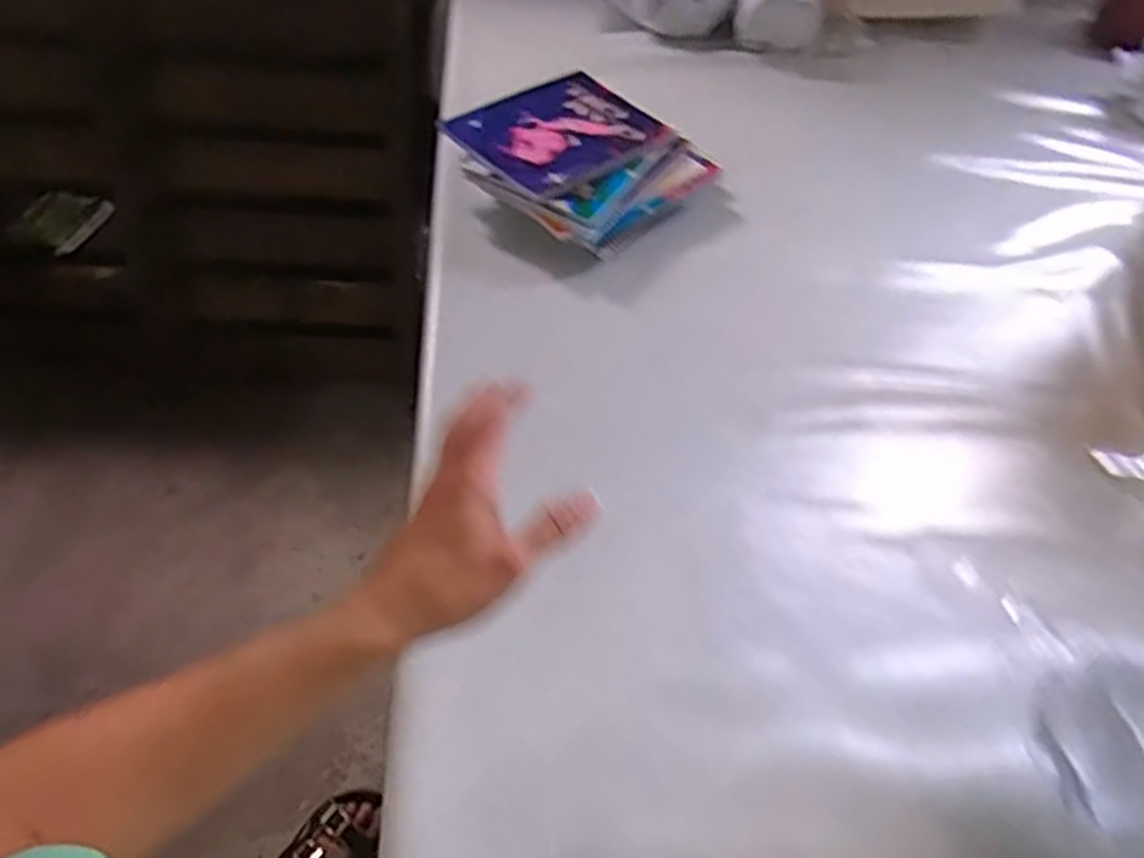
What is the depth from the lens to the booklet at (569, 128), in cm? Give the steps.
Edge pixels: (441, 124), (671, 132)
Actual size across the line of sight: about 23.4 cm
Size in pixels = sqrt((671 - 441)^2 + (132 - 124)^2) = 230 px
Focal length: about 830 px
Distance = focal length * actual size / size in pixels = 830 * 23.4 / 230 = 84.4 cm
